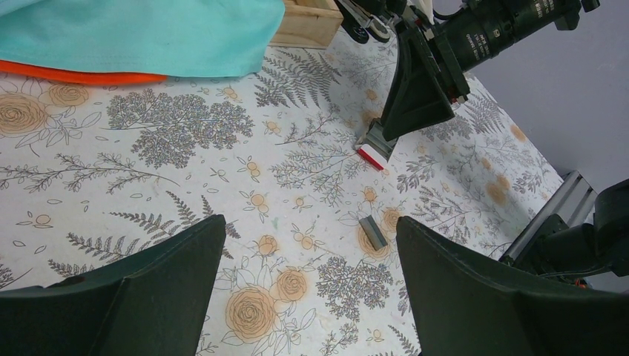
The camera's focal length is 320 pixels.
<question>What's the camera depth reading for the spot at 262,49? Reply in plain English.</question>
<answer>The spot at 262,49 sits about 35.9 centimetres away.</answer>
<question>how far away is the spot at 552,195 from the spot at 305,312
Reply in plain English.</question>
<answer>52.7 centimetres or so.</answer>
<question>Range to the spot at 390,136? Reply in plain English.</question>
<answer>37.4 centimetres from the camera.</answer>
